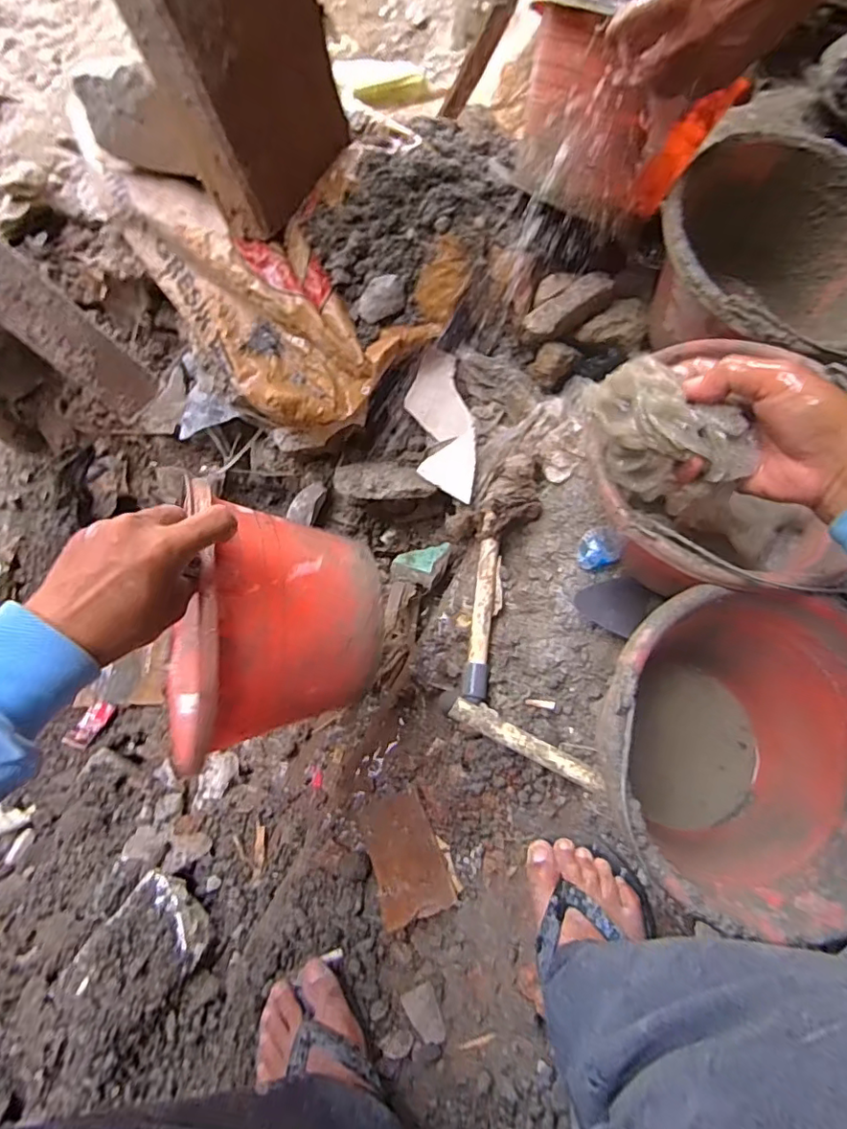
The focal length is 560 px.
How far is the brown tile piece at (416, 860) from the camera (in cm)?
60.4
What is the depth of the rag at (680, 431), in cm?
40.7
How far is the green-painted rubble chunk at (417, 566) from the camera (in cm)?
77.0
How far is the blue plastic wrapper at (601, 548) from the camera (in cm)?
62.1
